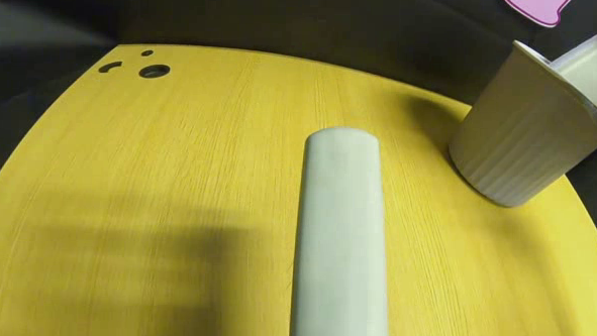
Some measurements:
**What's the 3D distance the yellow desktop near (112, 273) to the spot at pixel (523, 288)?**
around 43.9 cm

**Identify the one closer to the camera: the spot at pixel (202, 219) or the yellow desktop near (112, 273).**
the yellow desktop near (112, 273)

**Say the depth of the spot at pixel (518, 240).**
around 36.0 cm

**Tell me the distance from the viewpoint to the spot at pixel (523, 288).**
around 29.8 cm

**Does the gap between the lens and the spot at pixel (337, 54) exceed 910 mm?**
no

